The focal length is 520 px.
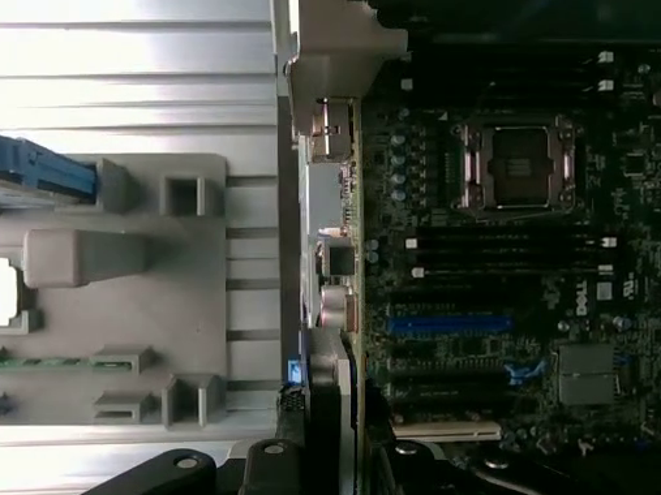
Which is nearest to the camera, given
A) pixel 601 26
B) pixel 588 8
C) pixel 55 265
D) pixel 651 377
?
pixel 55 265

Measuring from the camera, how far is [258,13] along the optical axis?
1.293 ft

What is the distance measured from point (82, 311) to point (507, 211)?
0.33m

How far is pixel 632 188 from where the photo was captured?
0.40 metres

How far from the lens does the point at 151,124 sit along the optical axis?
393 mm

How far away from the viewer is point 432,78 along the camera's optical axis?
0.38 meters

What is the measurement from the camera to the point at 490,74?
1.276 ft

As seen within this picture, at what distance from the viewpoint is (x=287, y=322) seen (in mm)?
389

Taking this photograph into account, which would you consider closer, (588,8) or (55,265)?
(55,265)

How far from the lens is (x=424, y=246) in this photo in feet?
1.27

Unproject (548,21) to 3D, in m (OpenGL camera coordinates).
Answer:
(0.147, 0.153, -0.354)

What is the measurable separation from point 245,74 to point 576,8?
0.23 metres

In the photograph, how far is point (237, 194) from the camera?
1.308 ft

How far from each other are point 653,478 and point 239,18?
0.44m

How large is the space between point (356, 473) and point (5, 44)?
419mm

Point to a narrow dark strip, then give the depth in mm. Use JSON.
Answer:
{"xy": [329, 491], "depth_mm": 129}

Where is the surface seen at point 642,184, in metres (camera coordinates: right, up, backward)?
(0.239, 0.048, -0.402)

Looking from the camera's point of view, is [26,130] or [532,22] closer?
[532,22]
